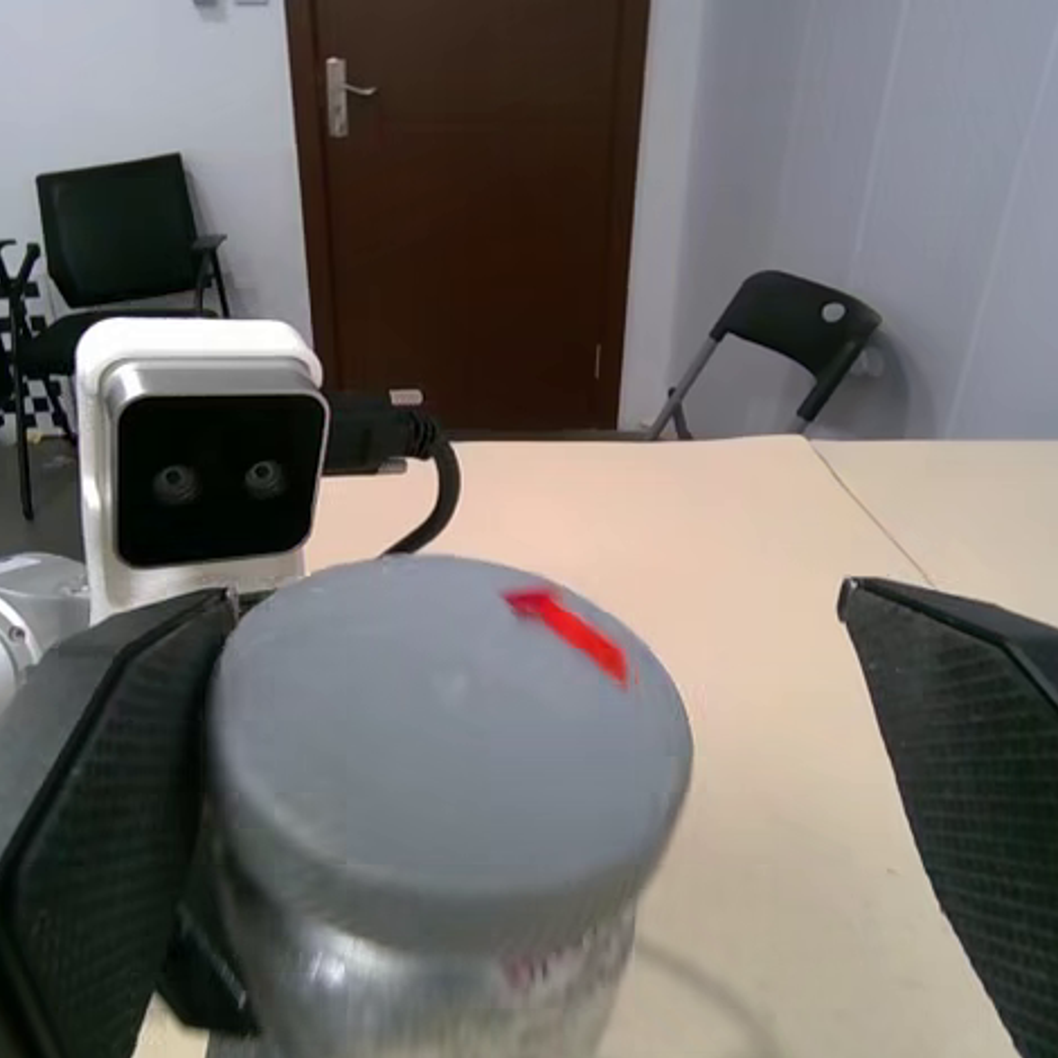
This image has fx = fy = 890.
For a two-finger grasp, how wide is the grey lid, in m? Tell me briefly. -> 0.046m
